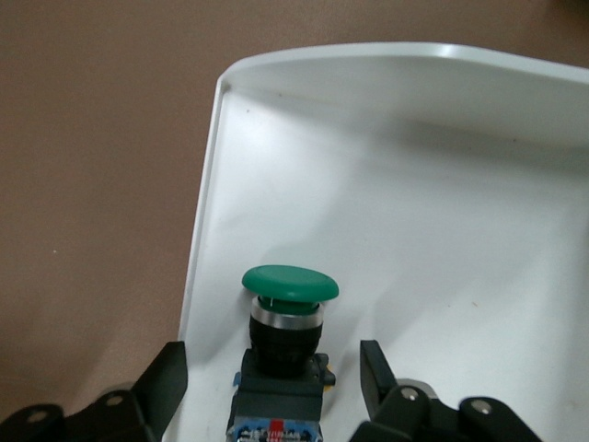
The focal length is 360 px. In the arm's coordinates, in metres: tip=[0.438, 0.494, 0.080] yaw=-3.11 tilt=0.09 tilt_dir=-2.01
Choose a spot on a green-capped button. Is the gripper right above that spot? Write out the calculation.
Green-capped button: pixel (289, 289)
Spot straight below the gripper: (273, 352)
Gap right in the image ≈ 0.007 m
Gap up in the image ≈ 0.037 m
Image right, in the arm's axes = (cos(yaw), sin(yaw)) = (cos(-3.11), sin(-3.11)) = (-1.000, -0.032)
Image up, in the arm's axes = (-sin(yaw), cos(yaw)) = (0.032, -1.000)
Move = gap right * image right + gap up * image up = 0.007 * (-1.000, -0.032) + 0.037 * (0.032, -1.000) = (-0.006, -0.037) m
Target = tip + move = (0.438, 0.494) + (-0.006, -0.037) = (0.432, 0.457) m
Distance to move = sqrt((-0.006)^2 + (-0.037)^2) = 0.037 m
Lined up (within 0.02 m)? 0.037 >= 0.02, so no
